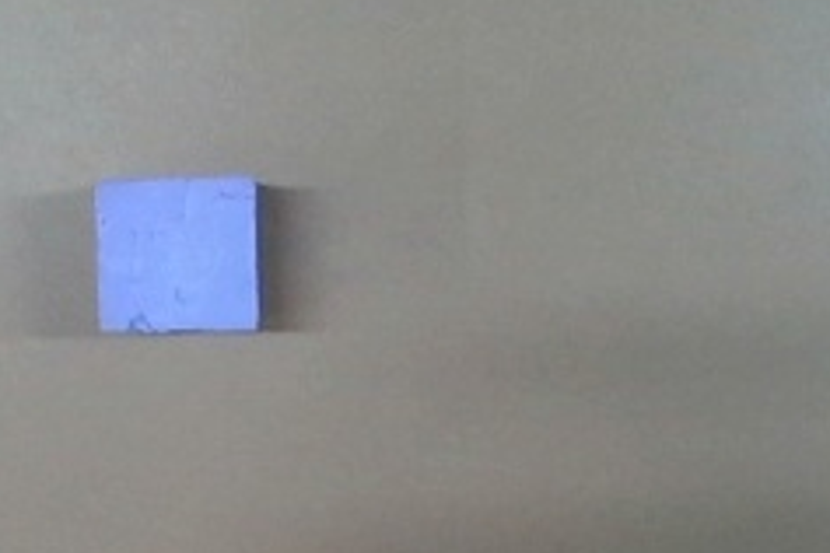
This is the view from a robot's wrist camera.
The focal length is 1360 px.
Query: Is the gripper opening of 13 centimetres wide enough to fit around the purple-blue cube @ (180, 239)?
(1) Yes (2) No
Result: 1
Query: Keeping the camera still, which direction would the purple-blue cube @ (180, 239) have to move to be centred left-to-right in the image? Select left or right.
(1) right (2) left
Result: 1
